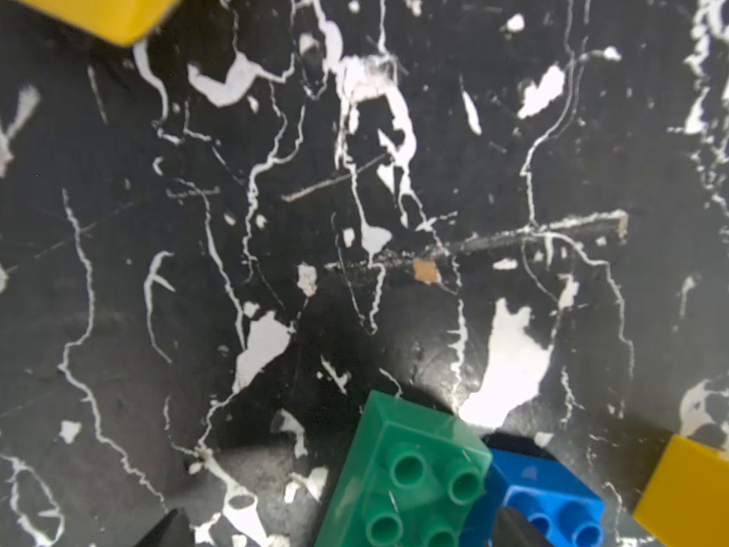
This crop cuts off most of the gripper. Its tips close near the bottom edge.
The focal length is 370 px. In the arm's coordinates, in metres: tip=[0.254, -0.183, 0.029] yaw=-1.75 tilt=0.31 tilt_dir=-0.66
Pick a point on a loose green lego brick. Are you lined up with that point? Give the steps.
Loose green lego brick: pixel (395, 529)
Going straight down, the gripper lands at: (345, 527)
Gap right in the image ≈ 0.012 m
Gap up in the image ≈ 0.001 m
Image right, in the arm's axes = (cos(yaw), sin(yaw)) = (cos(-1.75), sin(-1.75)) = (-0.178, -0.984)
Image up, in the arm's axes = (-sin(yaw), cos(yaw)) = (0.984, -0.178)
Move = gap right × image right + gap up × image up = 0.012 × (-0.178, -0.984) + 0.001 × (0.984, -0.178) = (-0.001, -0.012) m
Goal = tip + move = (0.254, -0.183) + (-0.001, -0.012) = (0.253, -0.195) m
Length of the move = √((-0.001)² + (-0.012)²) = 0.012 m
Lined up (within 0.02 m)? 0.012 < 0.02, so yes
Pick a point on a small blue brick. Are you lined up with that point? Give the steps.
Small blue brick: pixel (552, 513)
Going straight down, the gripper lands at: (345, 527)
Gap right in the image ≈ 0.057 m
Gap up in the image ≈ -0.001 m
Image right, in the arm's axes = (cos(yaw), sin(yaw)) = (cos(-1.75), sin(-1.75)) = (-0.178, -0.984)
Image up, in the arm's axes = (-sin(yaw), cos(yaw)) = (0.984, -0.178)
Move = gap right × image right + gap up × image up = 0.057 × (-0.178, -0.984) + (-0.001) × (0.984, -0.178) = (-0.011, -0.056) m
Goal = tip + move = (0.254, -0.183) + (-0.011, -0.056) = (0.243, -0.239) m
Length of the move = √((-0.011)² + (-0.056)²) = 0.057 m
Lined up (within 0.02 m)? 0.057 ≥ 0.02, so no
